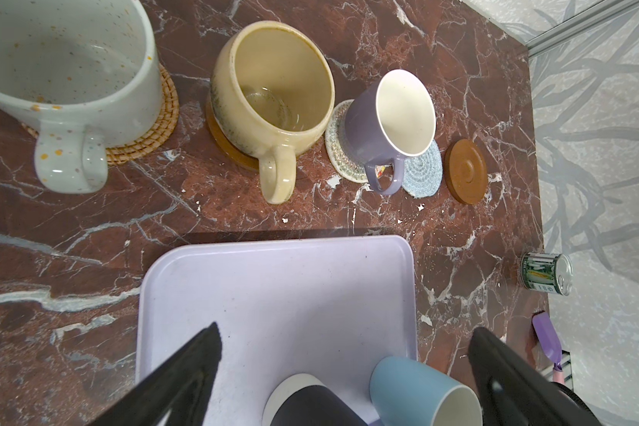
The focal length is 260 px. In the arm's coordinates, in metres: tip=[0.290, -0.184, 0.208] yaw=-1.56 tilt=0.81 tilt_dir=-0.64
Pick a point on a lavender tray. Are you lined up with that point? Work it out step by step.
Lavender tray: at (275, 284)
Going straight down, the gripper lands at: (239, 275)
Error right in the picture ≈ 0.037 m
Error up in the picture ≈ -0.012 m
Picture right, in the arm's axes = (cos(yaw), sin(yaw)) = (cos(-1.56), sin(-1.56)) = (0.011, -1.000)
Picture up, in the arm's axes = (-sin(yaw), cos(yaw)) = (1.000, 0.011)
Move = error right · picture right + error up · picture up = 0.037 · (0.011, -1.000) + (-0.012) · (1.000, 0.011) = (-0.012, -0.037) m
Goal = tip + move = (0.290, -0.184) + (-0.012, -0.037) = (0.278, -0.221) m
Distance to move = √((-0.012)² + (-0.037)²) = 0.039 m
Lined up (within 0.02 m)? 0.039 ≥ 0.02, so no
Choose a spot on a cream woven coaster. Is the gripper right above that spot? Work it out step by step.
Cream woven coaster: at (340, 153)
Going straight down, the gripper lands at: (239, 275)
Error right in the picture ≈ 0.112 m
Error up in the picture ≈ 0.133 m
Picture right, in the arm's axes = (cos(yaw), sin(yaw)) = (cos(-1.56), sin(-1.56)) = (0.011, -1.000)
Picture up, in the arm's axes = (-sin(yaw), cos(yaw)) = (1.000, 0.011)
Move = error right · picture right + error up · picture up = 0.112 · (0.011, -1.000) + 0.133 · (1.000, 0.011) = (0.134, -0.111) m
Goal = tip + move = (0.290, -0.184) + (0.134, -0.111) = (0.424, -0.295) m
Distance to move = √(0.134² + (-0.111)²) = 0.174 m
Lined up (within 0.02 m)? 0.174 ≥ 0.02, so no
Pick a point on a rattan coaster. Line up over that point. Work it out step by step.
Rattan coaster: at (156, 133)
Going straight down, the gripper lands at: (239, 275)
Error right in the picture ≈ -0.077 m
Error up in the picture ≈ 0.122 m
Picture right, in the arm's axes = (cos(yaw), sin(yaw)) = (cos(-1.56), sin(-1.56)) = (0.011, -1.000)
Picture up, in the arm's axes = (-sin(yaw), cos(yaw)) = (1.000, 0.011)
Move = error right · picture right + error up · picture up = -0.077 · (0.011, -1.000) + 0.122 · (1.000, 0.011) = (0.121, 0.078) m
Goal = tip + move = (0.290, -0.184) + (0.121, 0.078) = (0.411, -0.106) m
Distance to move = √(0.121² + 0.078²) = 0.144 m
Lined up before moving (within 0.02 m)? 0.144 ≥ 0.02, so no
